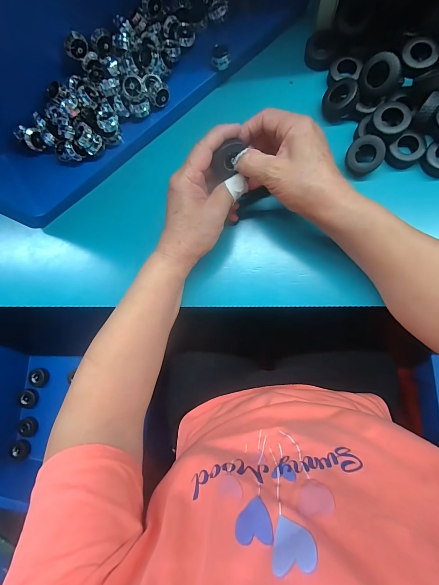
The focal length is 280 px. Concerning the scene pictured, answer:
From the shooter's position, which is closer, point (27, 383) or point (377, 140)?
point (377, 140)

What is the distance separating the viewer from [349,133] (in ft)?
1.077

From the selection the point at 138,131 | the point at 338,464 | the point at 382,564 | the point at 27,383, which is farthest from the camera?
the point at 27,383

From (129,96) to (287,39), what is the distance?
21.4cm

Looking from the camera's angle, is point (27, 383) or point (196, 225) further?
point (27, 383)

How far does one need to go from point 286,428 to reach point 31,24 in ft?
1.782

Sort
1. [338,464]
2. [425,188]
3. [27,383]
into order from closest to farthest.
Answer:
1. [338,464]
2. [425,188]
3. [27,383]

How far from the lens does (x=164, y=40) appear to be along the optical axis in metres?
0.340

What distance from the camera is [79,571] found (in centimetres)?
18.1

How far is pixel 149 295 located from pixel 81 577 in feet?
0.683

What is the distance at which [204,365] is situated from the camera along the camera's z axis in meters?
0.555

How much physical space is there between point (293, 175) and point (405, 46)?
23.0 centimetres

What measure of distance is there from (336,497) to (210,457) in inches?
4.52

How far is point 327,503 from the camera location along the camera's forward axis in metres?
0.204

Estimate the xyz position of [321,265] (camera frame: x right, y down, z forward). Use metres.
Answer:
(0.114, -0.030, 0.311)

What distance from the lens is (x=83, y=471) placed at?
0.229 meters

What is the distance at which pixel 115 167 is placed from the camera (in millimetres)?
362

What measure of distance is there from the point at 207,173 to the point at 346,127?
0.603 ft

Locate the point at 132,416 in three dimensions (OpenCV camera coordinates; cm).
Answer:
(-9.0, 12.9, 28.7)

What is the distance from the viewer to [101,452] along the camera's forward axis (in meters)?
0.245

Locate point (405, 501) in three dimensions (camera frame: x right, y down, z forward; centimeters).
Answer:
(13.0, 14.7, 19.4)

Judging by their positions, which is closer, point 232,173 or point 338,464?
point 338,464

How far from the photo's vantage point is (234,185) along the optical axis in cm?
28.4
